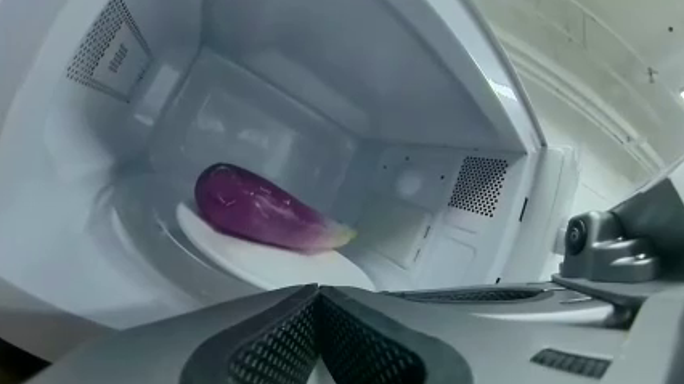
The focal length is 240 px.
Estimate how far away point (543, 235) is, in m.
0.17
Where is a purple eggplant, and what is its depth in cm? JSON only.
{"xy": [236, 201], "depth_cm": 14.8}
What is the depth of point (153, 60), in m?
0.20
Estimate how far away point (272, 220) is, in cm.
15.9
